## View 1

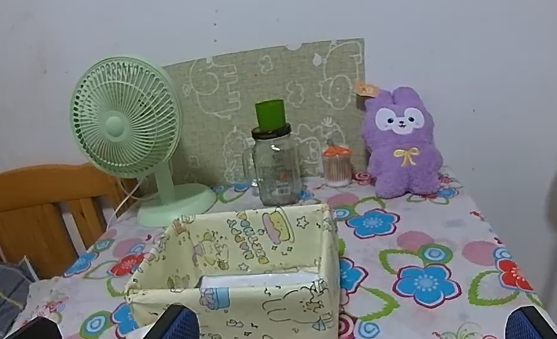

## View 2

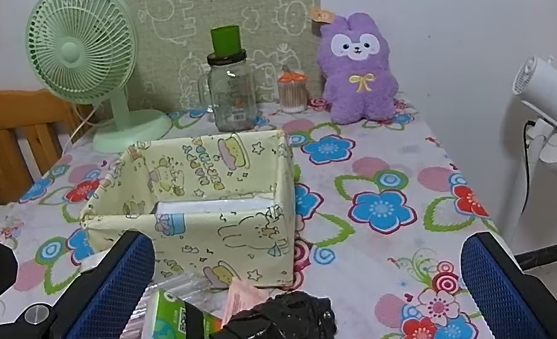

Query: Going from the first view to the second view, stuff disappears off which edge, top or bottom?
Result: Top.
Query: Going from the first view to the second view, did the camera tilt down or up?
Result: Down.
